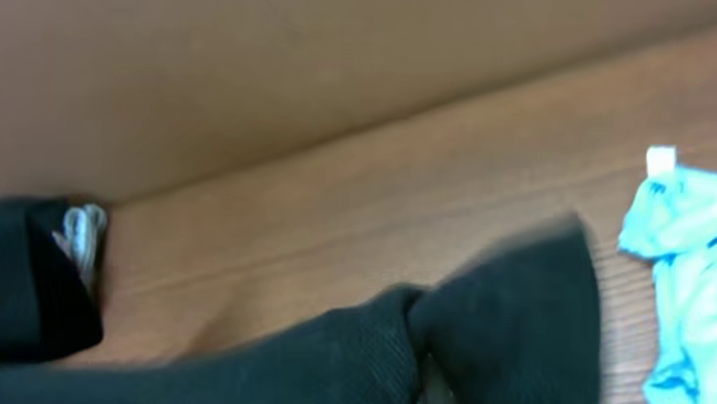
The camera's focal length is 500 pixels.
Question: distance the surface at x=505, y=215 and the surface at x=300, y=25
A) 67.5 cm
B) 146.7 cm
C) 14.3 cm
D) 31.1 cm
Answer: D

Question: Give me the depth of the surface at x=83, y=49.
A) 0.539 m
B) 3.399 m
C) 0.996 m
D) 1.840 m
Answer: A

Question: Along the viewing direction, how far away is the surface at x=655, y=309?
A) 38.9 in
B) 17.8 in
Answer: B

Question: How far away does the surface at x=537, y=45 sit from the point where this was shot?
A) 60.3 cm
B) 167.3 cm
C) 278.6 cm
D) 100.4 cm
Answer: A

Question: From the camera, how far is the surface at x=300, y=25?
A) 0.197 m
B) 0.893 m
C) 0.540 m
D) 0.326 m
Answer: C

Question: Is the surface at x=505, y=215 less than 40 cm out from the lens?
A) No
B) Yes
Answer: A

